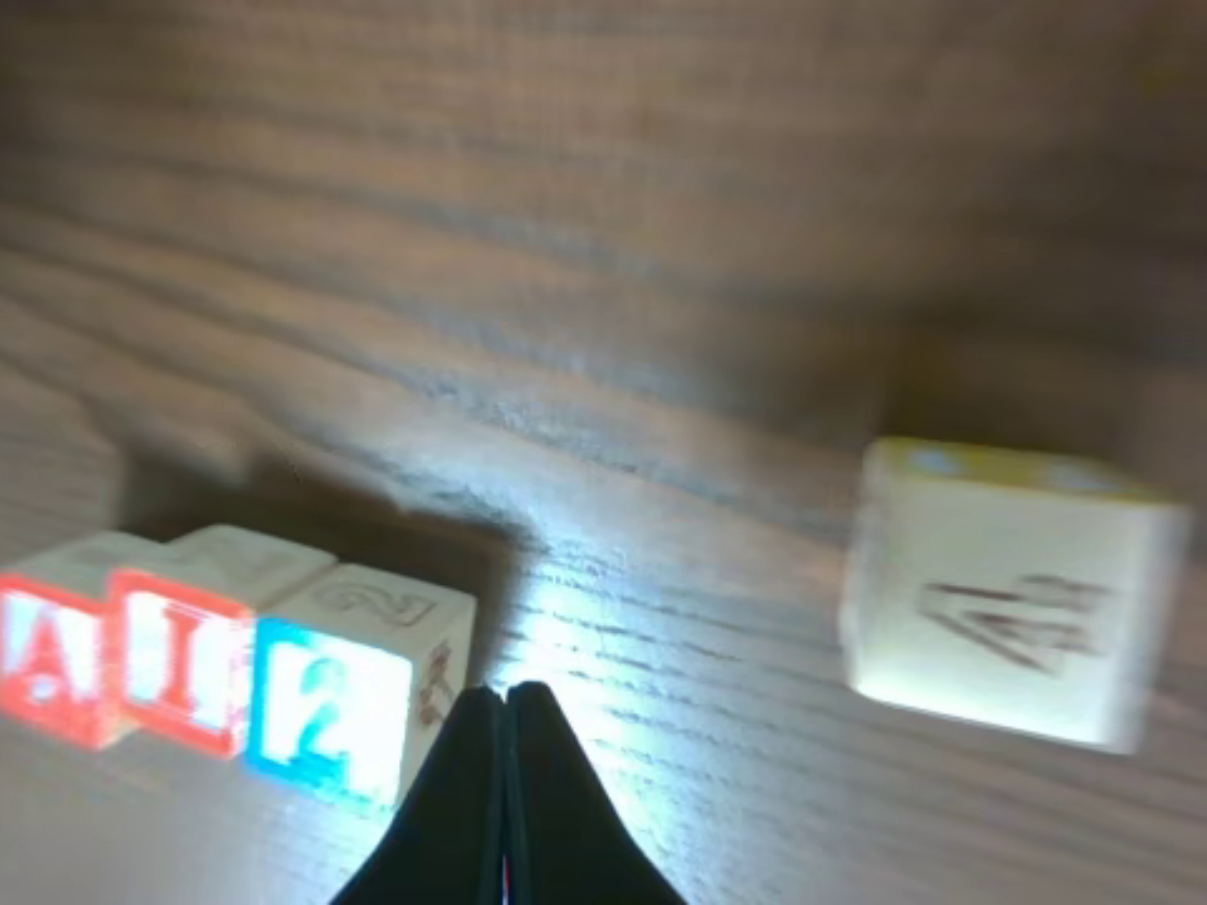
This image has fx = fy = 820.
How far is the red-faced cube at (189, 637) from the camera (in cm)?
15.0
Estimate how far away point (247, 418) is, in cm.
16.5
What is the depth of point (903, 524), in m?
0.100
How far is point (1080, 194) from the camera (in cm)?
11.3
